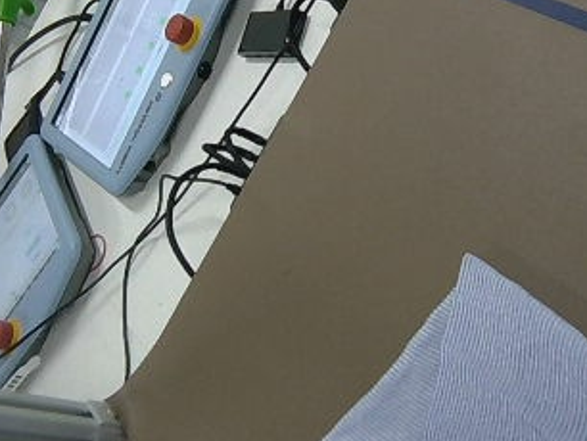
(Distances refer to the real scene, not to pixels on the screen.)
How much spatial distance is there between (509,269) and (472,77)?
0.388 feet

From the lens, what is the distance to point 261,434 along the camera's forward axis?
541mm

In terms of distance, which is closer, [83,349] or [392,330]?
[392,330]

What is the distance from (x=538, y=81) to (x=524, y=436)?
18.3 centimetres

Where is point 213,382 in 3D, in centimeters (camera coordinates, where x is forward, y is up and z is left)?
(58.5, -10.3, 5.0)

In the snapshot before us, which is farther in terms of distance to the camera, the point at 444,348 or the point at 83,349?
the point at 83,349

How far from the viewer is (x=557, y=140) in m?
0.450

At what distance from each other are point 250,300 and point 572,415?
9.45 inches

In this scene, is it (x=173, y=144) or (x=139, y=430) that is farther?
(x=173, y=144)

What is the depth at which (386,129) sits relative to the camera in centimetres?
53.8

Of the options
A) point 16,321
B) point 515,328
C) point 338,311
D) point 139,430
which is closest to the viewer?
point 515,328

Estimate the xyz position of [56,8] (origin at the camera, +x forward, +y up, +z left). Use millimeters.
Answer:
(1172, 281, 314)

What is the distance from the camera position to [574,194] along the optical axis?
17.10 inches

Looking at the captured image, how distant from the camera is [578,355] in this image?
0.404 metres

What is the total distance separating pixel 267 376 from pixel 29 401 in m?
0.160

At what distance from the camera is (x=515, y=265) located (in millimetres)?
448

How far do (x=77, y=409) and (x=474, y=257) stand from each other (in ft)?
0.995

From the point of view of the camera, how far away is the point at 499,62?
49.0cm

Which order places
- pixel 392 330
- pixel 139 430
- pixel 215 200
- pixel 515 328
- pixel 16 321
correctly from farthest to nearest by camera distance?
pixel 16 321
pixel 215 200
pixel 139 430
pixel 392 330
pixel 515 328

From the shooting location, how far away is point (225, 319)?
595 mm

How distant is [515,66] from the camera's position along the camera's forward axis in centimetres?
48.2

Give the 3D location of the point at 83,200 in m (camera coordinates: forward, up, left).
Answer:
(0.976, 0.023, 0.227)

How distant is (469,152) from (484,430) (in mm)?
149
